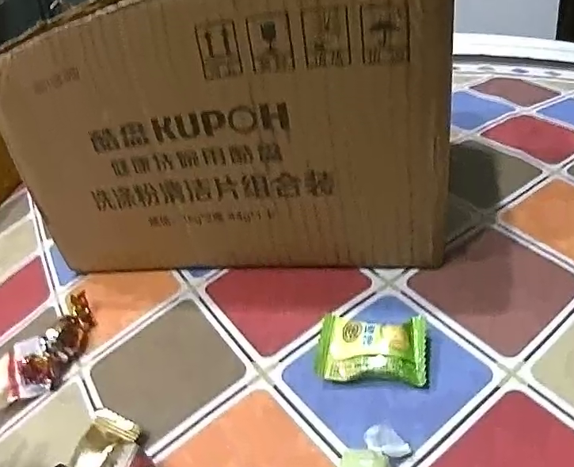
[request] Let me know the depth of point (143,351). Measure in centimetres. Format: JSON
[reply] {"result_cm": 23.4}
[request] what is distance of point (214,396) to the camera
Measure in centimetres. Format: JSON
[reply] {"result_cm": 20.2}
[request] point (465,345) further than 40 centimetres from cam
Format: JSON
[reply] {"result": false}
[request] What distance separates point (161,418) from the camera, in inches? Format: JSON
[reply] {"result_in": 7.8}
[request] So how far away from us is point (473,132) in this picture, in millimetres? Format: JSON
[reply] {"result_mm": 347}
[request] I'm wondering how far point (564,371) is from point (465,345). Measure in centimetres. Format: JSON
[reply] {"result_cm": 4.4}
